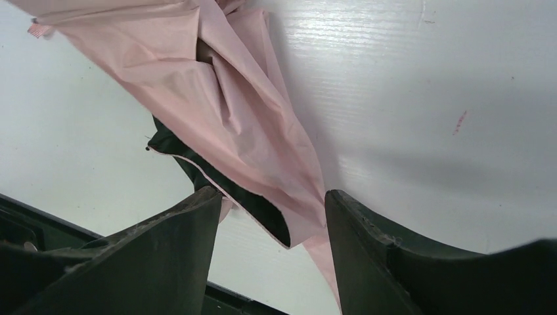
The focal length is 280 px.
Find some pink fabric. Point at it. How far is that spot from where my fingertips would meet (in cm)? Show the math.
Where the fingertips would meet: pixel (271, 191), depth ≈ 14.9 cm
Pink fabric: pixel (221, 104), depth ≈ 16.6 cm
Ahead = object depth - fingertip depth = 16.6 - 14.9 = 1.7 cm
Right of the fingertips ≈ -2.9 cm
Down from the fingertips ≈ -4.9 cm
Straight-line distance = √(ahead² + right² + down²) = √(1.7² + (-2.9)² + (-4.9)²) = 5.9 cm
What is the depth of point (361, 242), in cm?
8.9
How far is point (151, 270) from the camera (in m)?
0.069
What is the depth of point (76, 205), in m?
0.360
